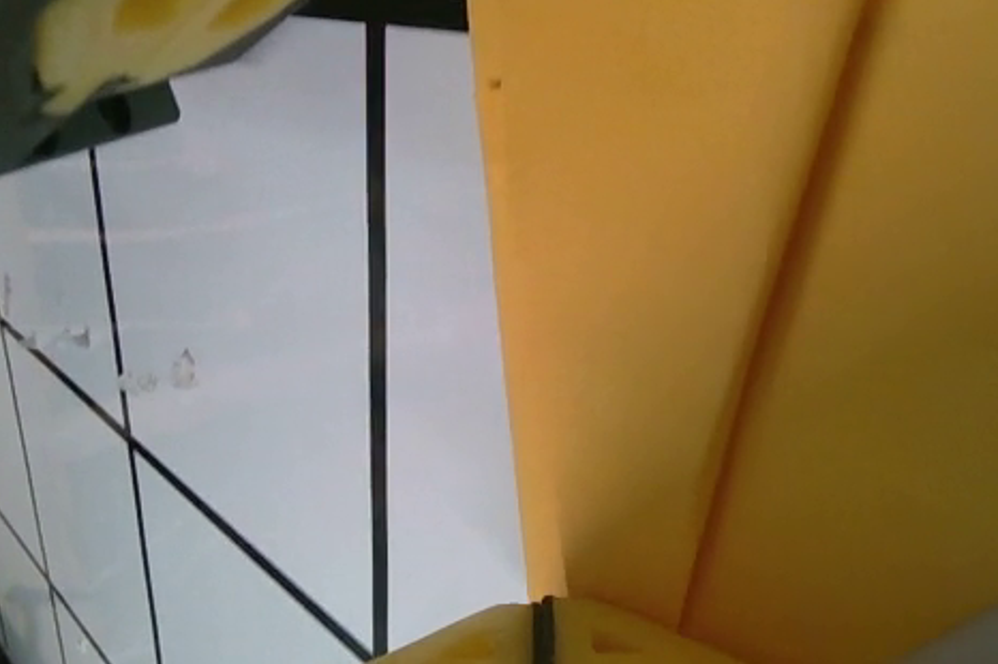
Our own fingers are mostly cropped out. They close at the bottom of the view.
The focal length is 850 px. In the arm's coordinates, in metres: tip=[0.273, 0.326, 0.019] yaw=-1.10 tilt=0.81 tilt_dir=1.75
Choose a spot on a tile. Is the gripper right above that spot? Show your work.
Tile: pixel (234, 206)
Going straight down, the gripper lands at: (588, 624)
Error right in the image ≈ -0.074 m
Error up in the image ≈ 0.044 m
Image right, in the arm's axes = (cos(yaw), sin(yaw)) = (cos(-1.10), sin(-1.10)) = (0.454, -0.891)
Image up, in the arm's axes = (-sin(yaw), cos(yaw)) = (0.891, 0.454)
Move = error right · image right + error up · image up = -0.074 · (0.454, -0.891) + 0.044 · (0.891, 0.454) = (0.006, 0.086) m
Goal = tip + move = (0.273, 0.326) + (0.006, 0.086) = (0.279, 0.412) m
Length of the move = √(0.006² + 0.086²) = 0.086 m
Lined up (within 0.02 m)? 0.086 ≥ 0.02, so no
